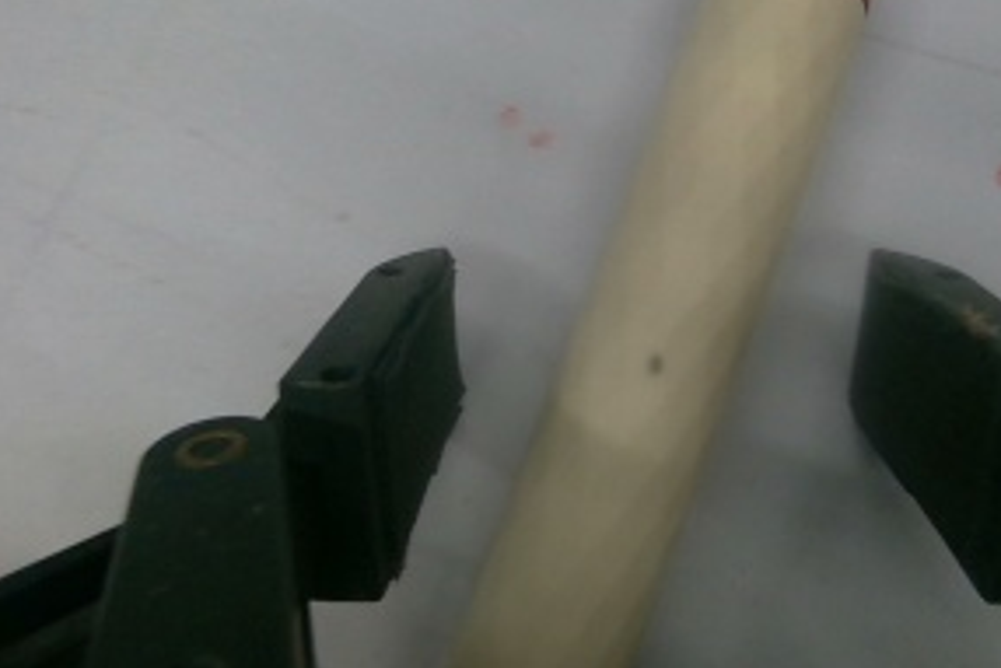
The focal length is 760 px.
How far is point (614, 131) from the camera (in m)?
0.120
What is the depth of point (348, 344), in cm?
7.1
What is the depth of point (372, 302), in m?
0.079
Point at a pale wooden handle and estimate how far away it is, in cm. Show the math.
Pixel: (575, 564)
Edges: (586, 311), (734, 365)
Size in pixels = sqrt((734 - 586)**2 + (365 - 311)**2) = 158 px
Physical size ~ 2.1 cm
Distance from the camera = focal length * physical size / size in pixels = 760 * 2.1 / 158 = 10.1 cm
